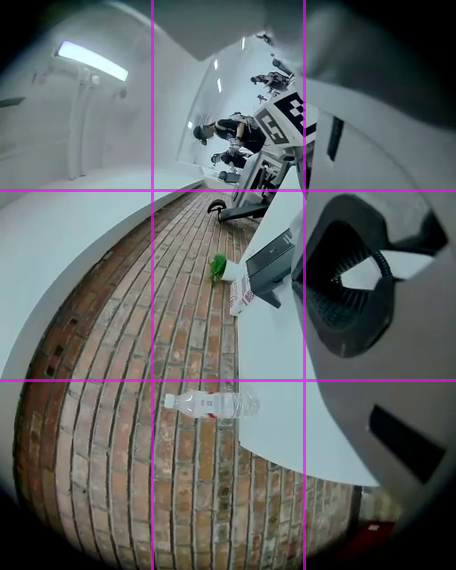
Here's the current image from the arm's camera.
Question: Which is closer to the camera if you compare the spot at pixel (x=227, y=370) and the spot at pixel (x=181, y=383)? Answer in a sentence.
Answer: Of the spot at pixel (x=227, y=370) and the spot at pixel (x=181, y=383), the one in front from the camera's view is the spot at pixel (x=181, y=383).

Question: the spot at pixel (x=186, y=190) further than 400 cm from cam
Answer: nope

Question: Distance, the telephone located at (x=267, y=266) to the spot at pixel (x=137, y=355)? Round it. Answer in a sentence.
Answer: As the crow flies, the telephone located at (x=267, y=266) to the spot at pixel (x=137, y=355) is 47 cm.

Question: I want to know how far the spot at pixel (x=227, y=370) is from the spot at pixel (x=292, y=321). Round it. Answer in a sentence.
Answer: A straight line from the spot at pixel (x=227, y=370) to the spot at pixel (x=292, y=321) would be 30 cm long.

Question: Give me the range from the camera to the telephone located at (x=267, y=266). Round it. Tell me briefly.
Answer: The telephone located at (x=267, y=266) sits 29 cm from the camera.

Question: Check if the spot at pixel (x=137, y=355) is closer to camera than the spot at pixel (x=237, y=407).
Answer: nope

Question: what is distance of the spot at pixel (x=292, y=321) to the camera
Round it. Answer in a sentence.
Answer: The camera is separated from the spot at pixel (x=292, y=321) by 28 cm.

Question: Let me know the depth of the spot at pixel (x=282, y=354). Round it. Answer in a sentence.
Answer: Relative to the camera, the spot at pixel (x=282, y=354) sits at a depth of 27 cm.

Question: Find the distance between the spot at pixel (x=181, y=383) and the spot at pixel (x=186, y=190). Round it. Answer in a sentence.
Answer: From the spot at pixel (x=181, y=383) to the spot at pixel (x=186, y=190) it is 194 cm.

